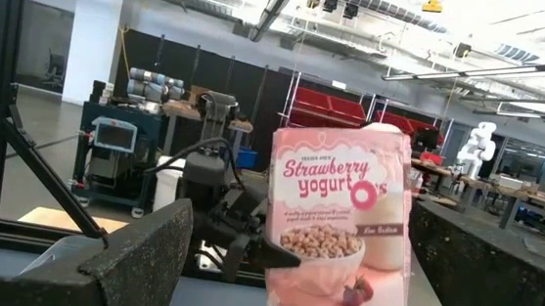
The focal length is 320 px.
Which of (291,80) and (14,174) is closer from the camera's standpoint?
(14,174)

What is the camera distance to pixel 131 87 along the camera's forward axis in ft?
8.474

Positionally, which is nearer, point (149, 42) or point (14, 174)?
point (14, 174)

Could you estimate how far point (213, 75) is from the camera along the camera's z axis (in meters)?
4.333

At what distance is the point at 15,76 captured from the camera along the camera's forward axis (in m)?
0.499

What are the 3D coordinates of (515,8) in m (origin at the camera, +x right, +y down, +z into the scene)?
(2.740, -1.635, 3.568)

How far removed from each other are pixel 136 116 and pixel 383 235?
2460 mm

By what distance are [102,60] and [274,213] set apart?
5.174 m

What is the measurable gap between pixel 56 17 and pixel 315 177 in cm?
551.9

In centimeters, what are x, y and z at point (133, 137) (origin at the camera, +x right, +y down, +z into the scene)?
(-109.1, -12.2, 244.6)

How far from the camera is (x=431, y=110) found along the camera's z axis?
496.4 cm

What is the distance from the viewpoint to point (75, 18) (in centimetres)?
457.1

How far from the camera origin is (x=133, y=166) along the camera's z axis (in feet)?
8.913

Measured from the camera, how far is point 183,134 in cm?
283.6

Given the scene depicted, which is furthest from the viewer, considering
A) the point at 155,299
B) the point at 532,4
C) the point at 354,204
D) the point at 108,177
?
the point at 532,4

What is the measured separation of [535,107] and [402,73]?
2068 mm

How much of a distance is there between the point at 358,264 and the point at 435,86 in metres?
5.245

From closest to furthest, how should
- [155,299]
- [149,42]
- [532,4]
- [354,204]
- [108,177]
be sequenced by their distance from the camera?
[155,299]
[354,204]
[108,177]
[532,4]
[149,42]

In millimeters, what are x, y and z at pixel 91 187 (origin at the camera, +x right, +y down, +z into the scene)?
(-1481, 280, 2531)

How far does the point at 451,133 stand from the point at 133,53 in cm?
484.7

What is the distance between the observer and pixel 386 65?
190.35 inches

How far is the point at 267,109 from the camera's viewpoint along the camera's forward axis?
426.3 centimetres

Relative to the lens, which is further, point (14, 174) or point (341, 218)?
point (14, 174)
